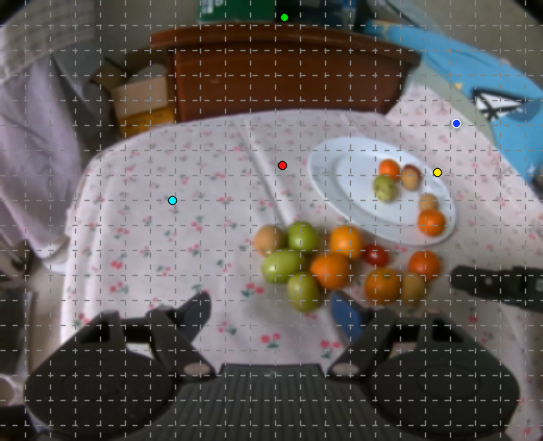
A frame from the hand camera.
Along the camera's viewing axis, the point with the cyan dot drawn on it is ten inches out.
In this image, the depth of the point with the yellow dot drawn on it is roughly fourteen inches.
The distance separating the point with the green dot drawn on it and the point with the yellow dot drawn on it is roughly twenty inches.
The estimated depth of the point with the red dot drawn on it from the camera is twelve inches.
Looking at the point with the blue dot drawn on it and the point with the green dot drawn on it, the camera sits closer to the point with the blue dot drawn on it.
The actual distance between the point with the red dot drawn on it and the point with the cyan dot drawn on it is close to six inches.
